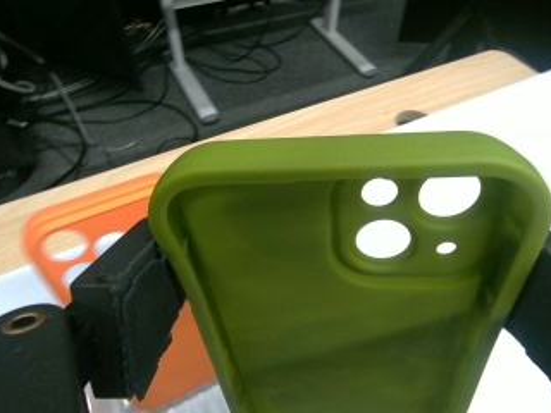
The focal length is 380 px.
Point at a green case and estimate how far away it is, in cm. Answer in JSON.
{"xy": [348, 327], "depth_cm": 9.5}
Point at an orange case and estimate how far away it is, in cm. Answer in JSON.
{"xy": [102, 212], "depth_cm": 16.8}
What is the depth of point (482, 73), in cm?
54.4
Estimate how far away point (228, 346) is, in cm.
9.6
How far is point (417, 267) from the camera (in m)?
0.085
